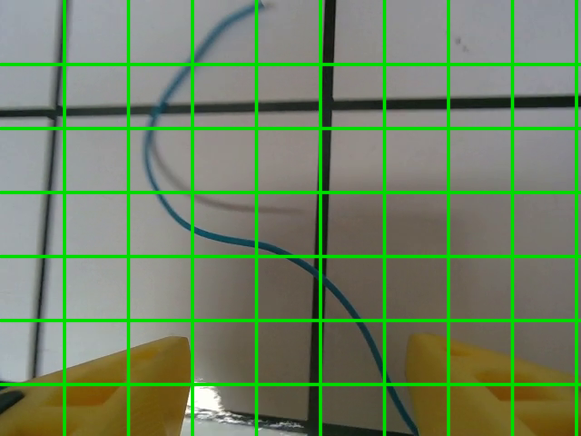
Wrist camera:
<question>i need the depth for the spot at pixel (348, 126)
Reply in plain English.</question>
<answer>From where the picture was taken, the spot at pixel (348, 126) is about 11.2 cm away.</answer>
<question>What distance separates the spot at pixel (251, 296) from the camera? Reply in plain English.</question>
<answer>The camera's distance to the spot at pixel (251, 296) comes out to 11.4 cm.</answer>
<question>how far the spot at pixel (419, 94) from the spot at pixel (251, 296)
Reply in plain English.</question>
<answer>The actual distance between the spot at pixel (419, 94) and the spot at pixel (251, 296) is close to 8.2 cm.</answer>
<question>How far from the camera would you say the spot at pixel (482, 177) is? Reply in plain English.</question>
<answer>The distance from the camera to the spot at pixel (482, 177) is 10.4 cm.</answer>
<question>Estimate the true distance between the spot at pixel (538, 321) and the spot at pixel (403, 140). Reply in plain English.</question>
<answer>The segment joining the spot at pixel (538, 321) and the spot at pixel (403, 140) has a length of 6.4 cm.</answer>
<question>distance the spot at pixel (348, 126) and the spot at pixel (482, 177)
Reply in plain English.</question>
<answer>Between the spot at pixel (348, 126) and the spot at pixel (482, 177), the distance is 4.2 cm.</answer>
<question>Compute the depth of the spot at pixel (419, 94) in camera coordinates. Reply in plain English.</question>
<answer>In camera coordinates, the spot at pixel (419, 94) has a depth of 10.9 cm.</answer>
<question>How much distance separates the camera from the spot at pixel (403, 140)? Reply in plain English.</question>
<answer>The camera's distance to the spot at pixel (403, 140) comes out to 10.9 cm.</answer>
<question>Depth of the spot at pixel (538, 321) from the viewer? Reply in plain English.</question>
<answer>From the viewpoint of this photo, the spot at pixel (538, 321) is 10.0 cm away.</answer>
